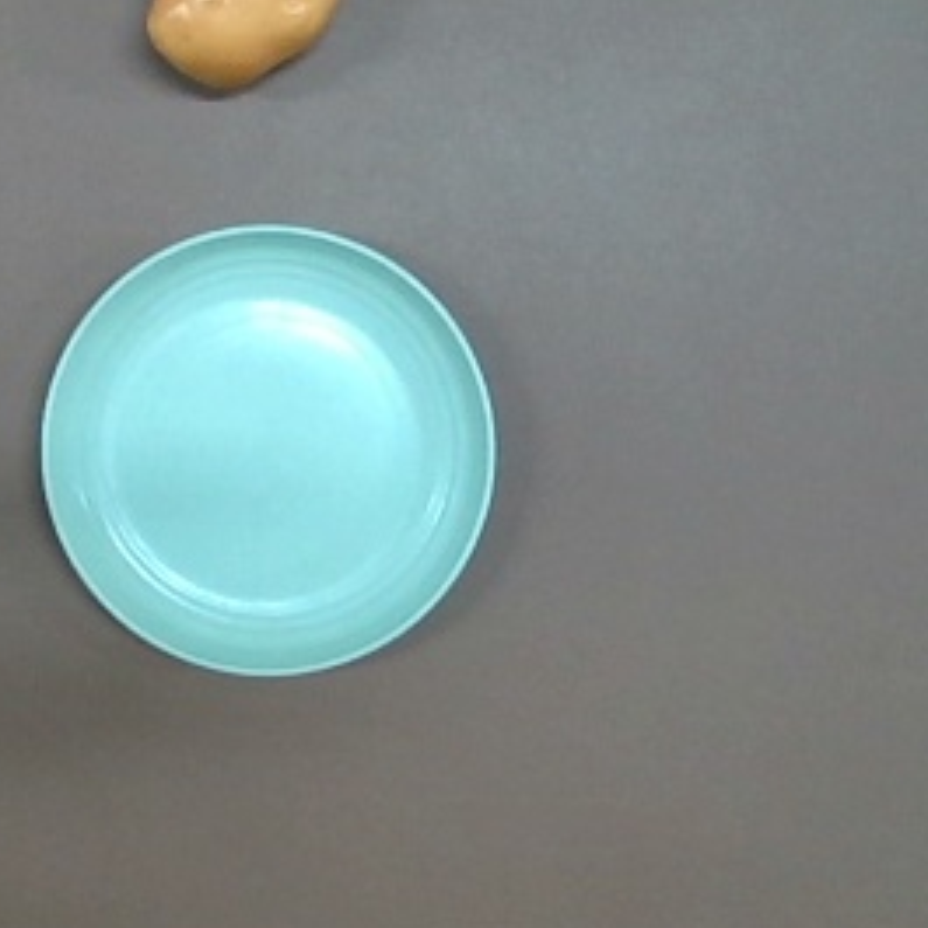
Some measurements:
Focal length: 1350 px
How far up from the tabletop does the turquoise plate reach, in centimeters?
2 cm
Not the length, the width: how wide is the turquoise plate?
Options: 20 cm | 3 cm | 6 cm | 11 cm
20 cm
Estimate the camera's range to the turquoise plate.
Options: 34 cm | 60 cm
60 cm
